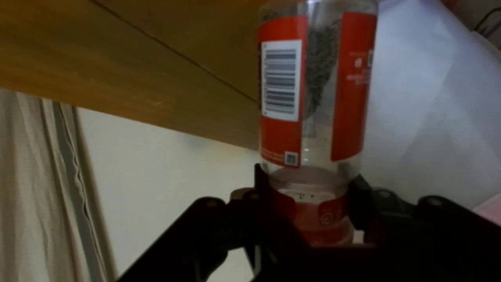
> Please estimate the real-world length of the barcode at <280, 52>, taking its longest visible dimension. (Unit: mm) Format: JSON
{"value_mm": 33}
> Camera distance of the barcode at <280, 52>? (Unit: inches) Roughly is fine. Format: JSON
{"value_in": 5}
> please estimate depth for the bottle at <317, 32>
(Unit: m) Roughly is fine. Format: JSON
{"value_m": 0.11}
